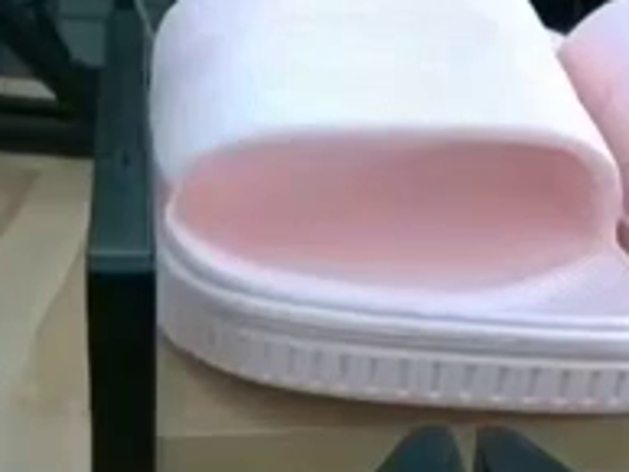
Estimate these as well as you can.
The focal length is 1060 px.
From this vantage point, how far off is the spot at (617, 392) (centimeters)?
18.0 centimeters
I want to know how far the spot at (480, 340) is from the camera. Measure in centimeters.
17.7 centimeters
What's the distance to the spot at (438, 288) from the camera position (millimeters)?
195 millimeters
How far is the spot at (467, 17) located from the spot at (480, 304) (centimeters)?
8.1 centimeters
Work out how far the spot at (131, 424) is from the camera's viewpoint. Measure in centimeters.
18.1 centimeters
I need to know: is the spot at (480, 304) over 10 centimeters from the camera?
Yes
